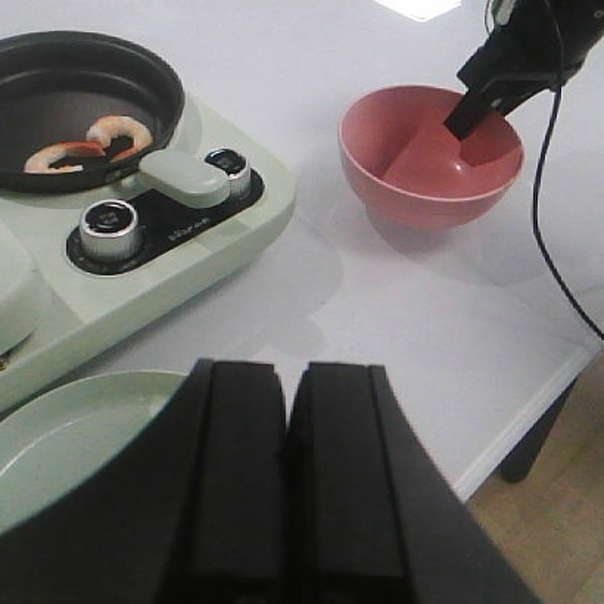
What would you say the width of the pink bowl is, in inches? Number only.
5.2

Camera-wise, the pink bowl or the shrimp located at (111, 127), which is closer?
shrimp

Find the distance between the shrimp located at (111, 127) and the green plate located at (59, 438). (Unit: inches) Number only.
8.3

